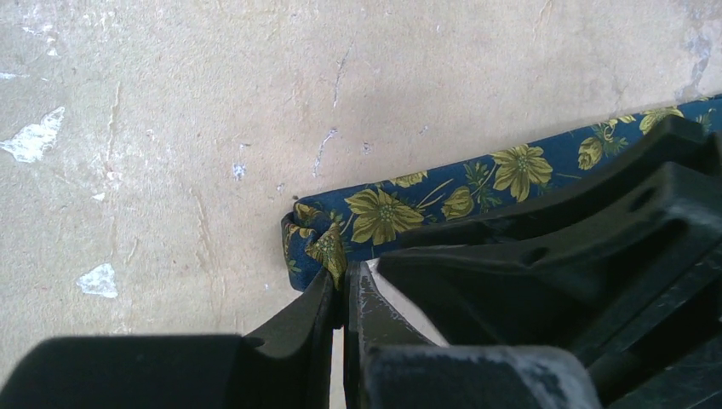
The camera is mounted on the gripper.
depth diff the spot at <627, 56> - the spot at <700, 177> (inches): 6.9
distance from camera to the spot at <206, 70> (inches): 7.0
the spot at <646, 154> vs the spot at <284, 337> nearer: spot at <284, 337>
the spot at <144, 262> observed depth (inches): 7.1
the spot at <164, 52> range from camera (inches): 6.7
the spot at <164, 52> / the spot at <700, 177> distance (inches): 8.0
distance between the spot at <646, 154> and the spot at <144, 262> (inches): 8.4
